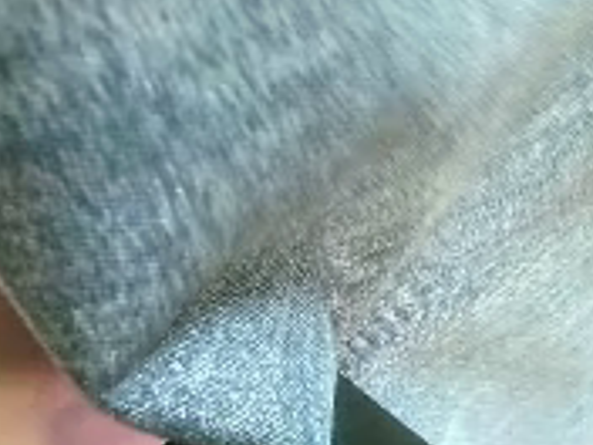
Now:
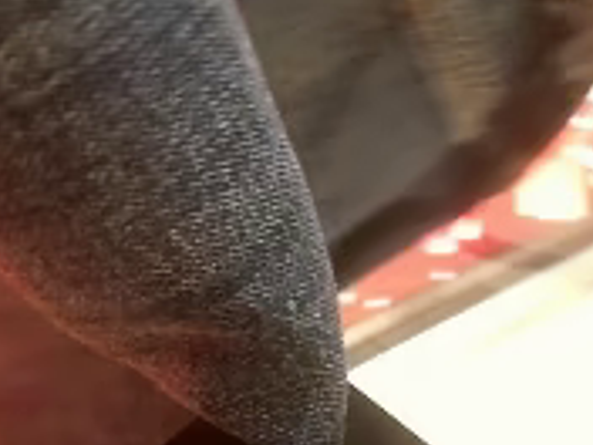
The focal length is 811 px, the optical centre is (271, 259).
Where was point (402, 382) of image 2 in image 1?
out of view
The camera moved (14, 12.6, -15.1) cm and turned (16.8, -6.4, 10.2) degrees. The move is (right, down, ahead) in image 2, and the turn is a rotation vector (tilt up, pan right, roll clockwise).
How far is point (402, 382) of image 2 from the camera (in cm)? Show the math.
Match in image 1: out of view, so can't triangulate
Estimated depth: about 50.8 cm
